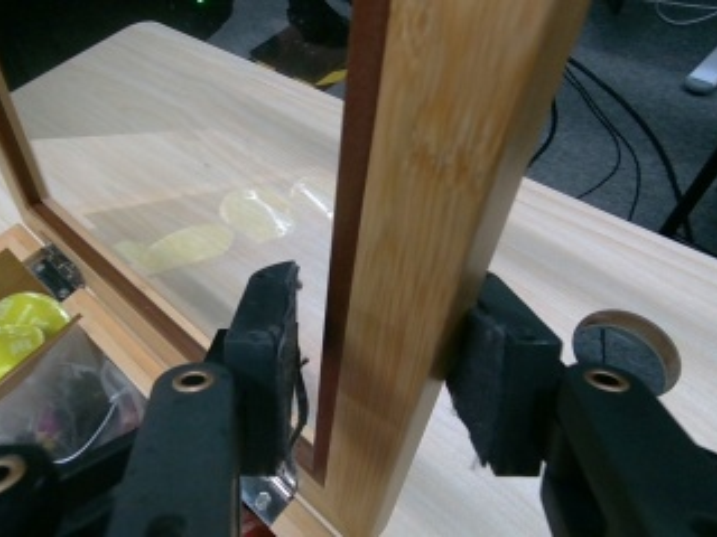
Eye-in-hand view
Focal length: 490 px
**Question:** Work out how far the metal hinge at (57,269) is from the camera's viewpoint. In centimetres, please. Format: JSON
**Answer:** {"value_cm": 22.0}

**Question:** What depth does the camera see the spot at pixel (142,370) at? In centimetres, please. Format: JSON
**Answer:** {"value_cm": 18.6}

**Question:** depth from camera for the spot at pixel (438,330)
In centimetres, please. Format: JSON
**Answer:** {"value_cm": 7.0}

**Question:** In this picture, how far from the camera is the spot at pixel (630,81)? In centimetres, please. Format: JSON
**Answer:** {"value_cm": 140.0}

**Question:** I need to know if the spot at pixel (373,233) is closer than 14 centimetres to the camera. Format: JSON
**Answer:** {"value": true}

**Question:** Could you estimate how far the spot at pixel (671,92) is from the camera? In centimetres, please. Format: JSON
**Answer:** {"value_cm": 135.9}

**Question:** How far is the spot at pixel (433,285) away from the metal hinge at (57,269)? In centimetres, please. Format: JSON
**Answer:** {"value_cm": 21.8}

